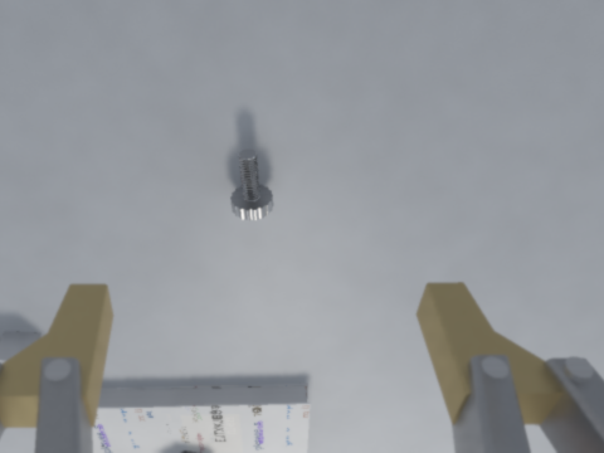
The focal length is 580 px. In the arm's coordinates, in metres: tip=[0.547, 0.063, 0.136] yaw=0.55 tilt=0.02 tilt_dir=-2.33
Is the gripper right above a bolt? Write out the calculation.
Bolt: pixel (251, 193)
Spot straight below the gripper: (253, 40)
Offset right in the picture ≈ 0.002 m
Offset up in the picture ≈ -0.064 m
Picture right, in the arm's axes = (cos(yaw), sin(yaw)) = (cos(0.55), sin(0.55)) = (0.853, 0.523)
Picture up, in the arm's axes = (-sin(yaw), cos(yaw)) = (-0.523, 0.853)
Move = offset right × picture right + offset up × picture up = 0.002 × (0.853, 0.523) + (-0.064) × (-0.523, 0.853) = (0.035, -0.054) m
Goal = tip + move = (0.547, 0.063) + (0.035, -0.054) = (0.582, 0.009) m
Length of the move = √(0.035² + (-0.054)²) = 0.064 m
Lined up (within 0.02 m)? 0.064 ≥ 0.02, so no
